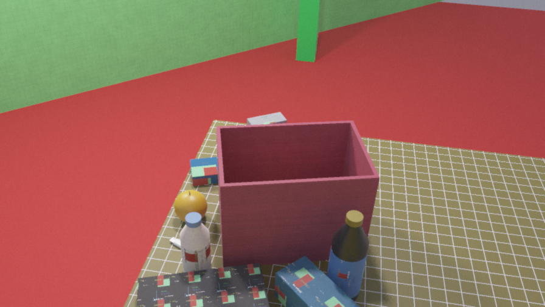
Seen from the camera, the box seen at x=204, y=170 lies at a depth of 50 in.
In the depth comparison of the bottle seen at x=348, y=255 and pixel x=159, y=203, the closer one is the bottle seen at x=348, y=255.
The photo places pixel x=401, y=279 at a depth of 41 in.
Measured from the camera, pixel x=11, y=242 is 91 in away.
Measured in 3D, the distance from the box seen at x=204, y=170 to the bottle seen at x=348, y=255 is 19 in.
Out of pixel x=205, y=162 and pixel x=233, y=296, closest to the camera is pixel x=233, y=296.
